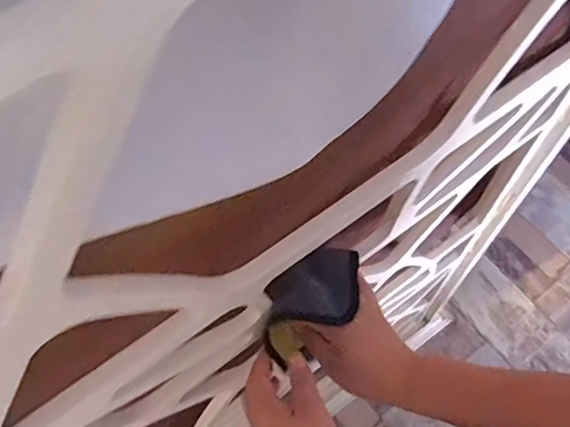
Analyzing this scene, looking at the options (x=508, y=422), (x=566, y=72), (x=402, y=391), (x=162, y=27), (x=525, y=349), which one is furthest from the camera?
(x=525, y=349)

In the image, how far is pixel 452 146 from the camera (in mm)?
476

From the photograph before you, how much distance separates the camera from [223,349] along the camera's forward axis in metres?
0.50

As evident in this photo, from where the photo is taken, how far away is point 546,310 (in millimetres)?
1429

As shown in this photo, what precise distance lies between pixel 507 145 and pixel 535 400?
31.2cm

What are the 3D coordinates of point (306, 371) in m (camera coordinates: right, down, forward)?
(0.018, 0.137, 0.470)

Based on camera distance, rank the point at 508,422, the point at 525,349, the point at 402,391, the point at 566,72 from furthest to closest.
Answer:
the point at 525,349 > the point at 566,72 > the point at 402,391 > the point at 508,422

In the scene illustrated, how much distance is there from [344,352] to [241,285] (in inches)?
5.21

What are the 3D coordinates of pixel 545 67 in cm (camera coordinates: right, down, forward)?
(24.5, -13.7, 50.9)

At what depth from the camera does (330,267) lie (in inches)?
20.78

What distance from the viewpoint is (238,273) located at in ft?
1.39

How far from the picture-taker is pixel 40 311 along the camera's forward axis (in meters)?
0.27

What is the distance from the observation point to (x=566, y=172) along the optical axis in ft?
5.17

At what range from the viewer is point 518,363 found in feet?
4.48

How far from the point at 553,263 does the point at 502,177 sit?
82.5 centimetres

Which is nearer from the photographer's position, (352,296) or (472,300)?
(352,296)

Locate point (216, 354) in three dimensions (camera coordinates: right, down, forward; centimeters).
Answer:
(-6.3, 12.9, 49.6)

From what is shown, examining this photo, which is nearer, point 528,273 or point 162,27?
point 162,27

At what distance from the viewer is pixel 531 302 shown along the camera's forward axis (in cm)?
143.4

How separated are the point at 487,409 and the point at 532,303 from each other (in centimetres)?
110.9

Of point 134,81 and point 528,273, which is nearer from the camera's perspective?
point 134,81

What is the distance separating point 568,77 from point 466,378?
326 millimetres

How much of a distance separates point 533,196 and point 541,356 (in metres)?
0.46
